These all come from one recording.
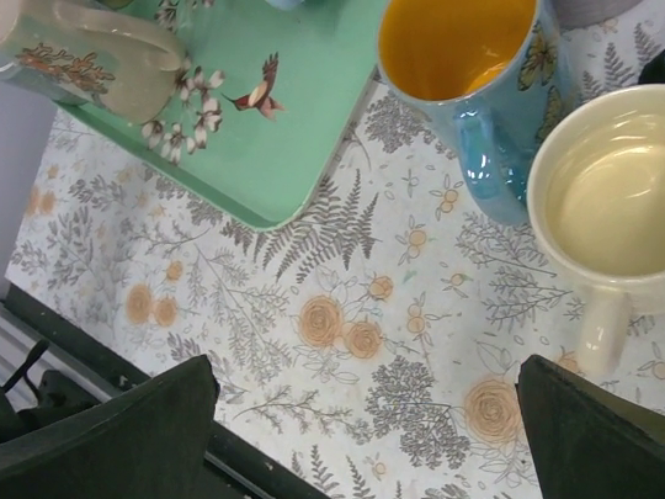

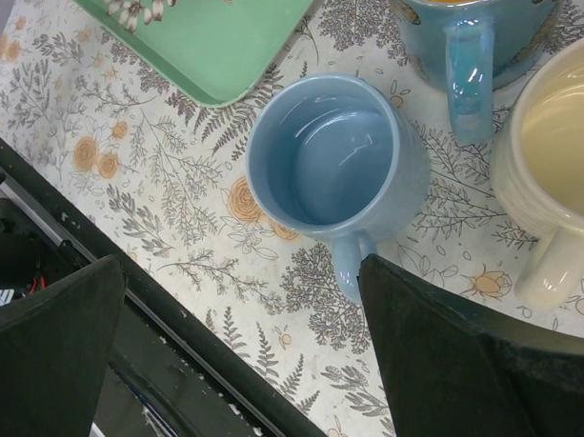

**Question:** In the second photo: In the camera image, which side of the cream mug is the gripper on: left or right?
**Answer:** left

